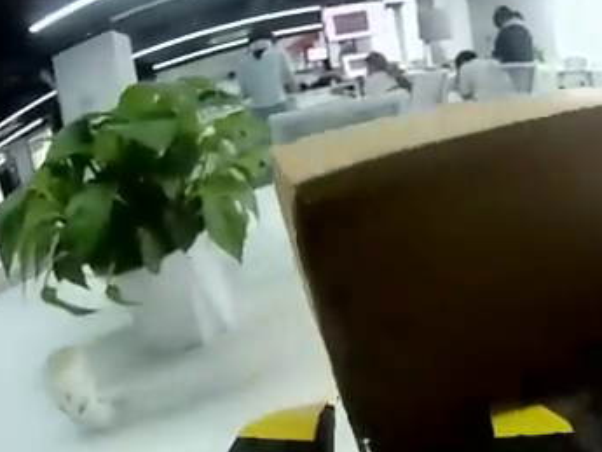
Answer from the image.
The surface at <238, 34> lies at roughly 233.2 inches from the camera.
As the crow flies, the surface at <269, 377> to the surface at <173, 438> is 4.8 inches.
The surface at <550, 11> lies at roughly 159.1 inches from the camera.
The range from the camera to the surface at <259, 46> is 97.9 inches.
The distance separating the surface at <238, 34> and the surface at <550, 451> is roughly 272.1 inches.
From the camera, the surface at <210, 184> is more distant than the surface at <173, 438> by 3.5 inches.
Ranking the surface at <550, 451> and the surface at <269, 377> by depth, the farther comes out as the surface at <269, 377>.
